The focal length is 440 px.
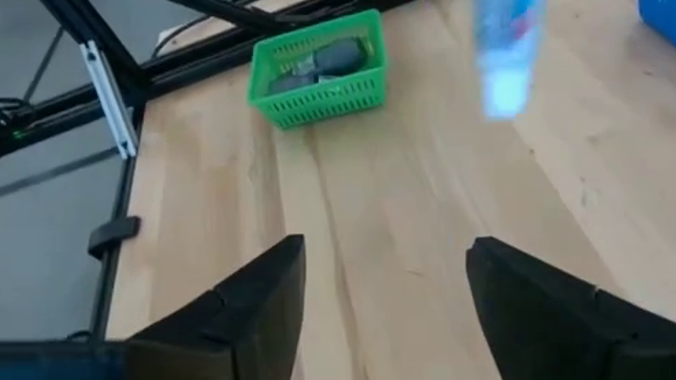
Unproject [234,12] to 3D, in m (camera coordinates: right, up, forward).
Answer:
(-0.134, 0.229, 0.569)

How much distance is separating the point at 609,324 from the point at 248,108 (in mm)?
531

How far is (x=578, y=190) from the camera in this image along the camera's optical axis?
35.7cm

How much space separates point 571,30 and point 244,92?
0.394m

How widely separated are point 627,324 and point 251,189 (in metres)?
0.428

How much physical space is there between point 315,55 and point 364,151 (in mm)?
142

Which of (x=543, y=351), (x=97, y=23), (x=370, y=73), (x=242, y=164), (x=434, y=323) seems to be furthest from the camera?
(x=97, y=23)

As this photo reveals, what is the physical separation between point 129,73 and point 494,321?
630 millimetres

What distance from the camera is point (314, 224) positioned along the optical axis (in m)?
0.417

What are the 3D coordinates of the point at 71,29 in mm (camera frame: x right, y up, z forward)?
(-325, 197, 539)

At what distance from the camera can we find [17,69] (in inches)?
110.26

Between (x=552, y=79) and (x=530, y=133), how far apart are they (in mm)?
74

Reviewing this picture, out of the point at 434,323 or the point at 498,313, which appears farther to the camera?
the point at 434,323

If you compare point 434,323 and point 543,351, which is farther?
point 434,323

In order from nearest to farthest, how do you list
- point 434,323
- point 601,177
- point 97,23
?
point 434,323 < point 601,177 < point 97,23

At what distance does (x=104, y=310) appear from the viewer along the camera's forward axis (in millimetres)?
430

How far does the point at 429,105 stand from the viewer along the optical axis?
46.6 centimetres

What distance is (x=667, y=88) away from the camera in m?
0.390

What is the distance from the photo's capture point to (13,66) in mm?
2839

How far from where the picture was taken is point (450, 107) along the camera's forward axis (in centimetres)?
45.5

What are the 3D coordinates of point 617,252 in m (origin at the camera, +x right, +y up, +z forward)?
(0.203, -0.045, 0.320)

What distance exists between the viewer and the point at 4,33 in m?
3.176
